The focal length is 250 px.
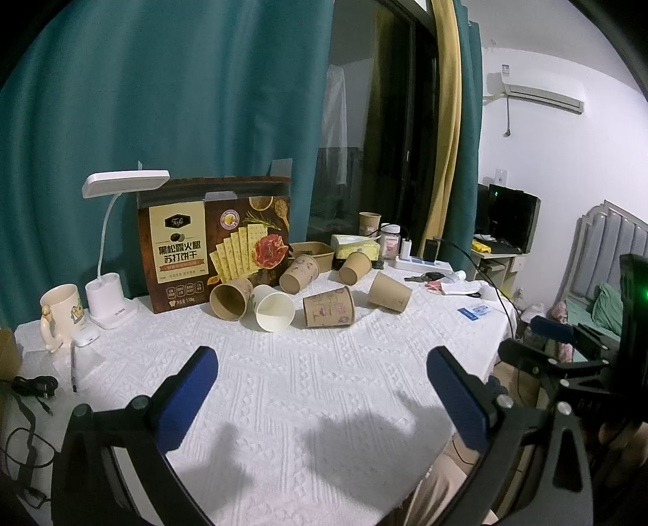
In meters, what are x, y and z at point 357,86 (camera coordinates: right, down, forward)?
(0.229, -1.196, 1.229)

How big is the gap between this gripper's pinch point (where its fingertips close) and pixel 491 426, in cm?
9.5

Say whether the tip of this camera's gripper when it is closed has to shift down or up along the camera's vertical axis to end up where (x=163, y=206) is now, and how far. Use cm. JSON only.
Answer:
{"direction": "up", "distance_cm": 16.1}

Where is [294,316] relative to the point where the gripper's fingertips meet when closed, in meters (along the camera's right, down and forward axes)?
(-0.052, 0.045, 0.350)

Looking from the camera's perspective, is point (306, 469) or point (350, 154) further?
point (350, 154)

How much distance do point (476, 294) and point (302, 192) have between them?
568mm

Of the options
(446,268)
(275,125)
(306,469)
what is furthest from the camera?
(446,268)

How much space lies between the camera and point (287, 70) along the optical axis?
457 millimetres

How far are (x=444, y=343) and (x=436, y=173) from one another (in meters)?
0.932

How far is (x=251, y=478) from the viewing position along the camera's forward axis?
182mm

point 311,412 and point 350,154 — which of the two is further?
point 350,154

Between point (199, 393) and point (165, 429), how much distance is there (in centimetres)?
2.9

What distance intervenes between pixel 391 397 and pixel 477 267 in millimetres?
1135

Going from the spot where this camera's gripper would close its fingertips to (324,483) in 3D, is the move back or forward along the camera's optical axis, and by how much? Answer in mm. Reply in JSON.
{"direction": "forward", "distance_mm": 56}

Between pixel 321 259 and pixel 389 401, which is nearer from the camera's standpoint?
pixel 389 401

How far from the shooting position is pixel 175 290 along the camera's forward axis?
439mm

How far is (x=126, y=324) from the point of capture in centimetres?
37.0

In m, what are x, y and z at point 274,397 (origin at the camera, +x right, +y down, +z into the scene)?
(-0.061, 0.159, 0.295)

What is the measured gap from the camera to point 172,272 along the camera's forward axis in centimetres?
42.5

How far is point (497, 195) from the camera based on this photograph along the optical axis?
1.551m

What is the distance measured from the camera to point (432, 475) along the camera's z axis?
0.198 meters

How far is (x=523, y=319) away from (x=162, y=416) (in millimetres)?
2339

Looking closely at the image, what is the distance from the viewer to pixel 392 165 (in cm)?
123.5

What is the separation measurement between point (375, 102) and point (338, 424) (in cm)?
154.9

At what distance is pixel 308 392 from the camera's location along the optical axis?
309 mm

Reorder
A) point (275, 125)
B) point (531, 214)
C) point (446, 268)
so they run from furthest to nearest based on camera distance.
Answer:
point (531, 214) → point (446, 268) → point (275, 125)

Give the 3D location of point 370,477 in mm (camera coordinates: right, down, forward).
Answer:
(52, 212, 193)
